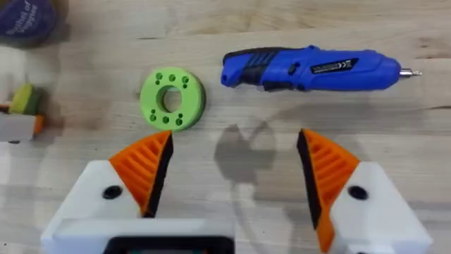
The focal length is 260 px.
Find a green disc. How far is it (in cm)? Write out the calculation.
Location: (168, 77)
Edge pixels: (139, 98), (204, 98)
Apparent size = 204 - 139 = 65 px
Physical size ~ 9.1 cm
Depth = focal length * physical size / apparent size = 260 * 9.1 / 65 = 36.4 cm
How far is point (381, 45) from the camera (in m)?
0.319
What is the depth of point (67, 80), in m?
0.406
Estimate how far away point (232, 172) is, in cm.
35.0
